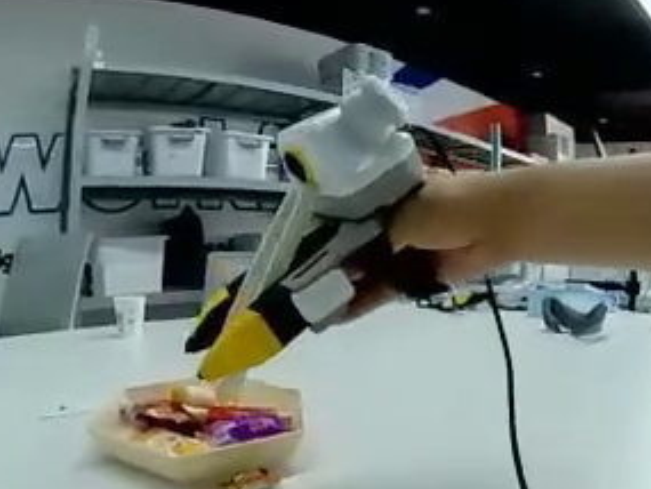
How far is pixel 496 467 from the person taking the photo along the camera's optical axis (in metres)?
0.365

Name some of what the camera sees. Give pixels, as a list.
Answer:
- distant shallow beige food tray (193, 451)

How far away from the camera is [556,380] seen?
647 millimetres

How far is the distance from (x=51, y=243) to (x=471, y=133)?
3701mm

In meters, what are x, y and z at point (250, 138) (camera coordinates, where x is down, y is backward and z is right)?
(-0.580, -2.550, -0.401)

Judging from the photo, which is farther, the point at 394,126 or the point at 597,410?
the point at 597,410

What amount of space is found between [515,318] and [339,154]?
1.187m

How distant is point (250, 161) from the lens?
2550mm

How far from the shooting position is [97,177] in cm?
203.4

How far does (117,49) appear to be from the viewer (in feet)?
8.993

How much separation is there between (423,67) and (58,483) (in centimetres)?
447.0

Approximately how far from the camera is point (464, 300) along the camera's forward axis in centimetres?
143.2

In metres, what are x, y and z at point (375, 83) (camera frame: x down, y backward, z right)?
(-0.097, -0.278, 0.028)

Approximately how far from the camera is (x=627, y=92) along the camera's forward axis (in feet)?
14.945

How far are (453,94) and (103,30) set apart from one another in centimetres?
306.8

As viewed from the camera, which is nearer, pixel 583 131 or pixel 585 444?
pixel 585 444

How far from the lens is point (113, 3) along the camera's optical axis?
2.737m

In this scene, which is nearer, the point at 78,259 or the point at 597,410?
the point at 597,410
